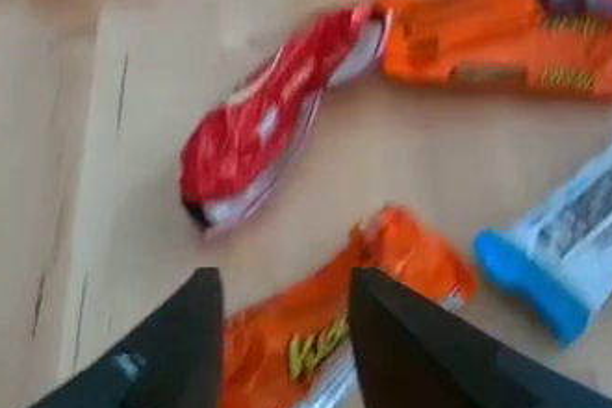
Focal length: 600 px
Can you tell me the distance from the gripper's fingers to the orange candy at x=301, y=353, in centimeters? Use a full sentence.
The orange candy at x=301, y=353 lies roughly 3 centimeters from the fingertips.
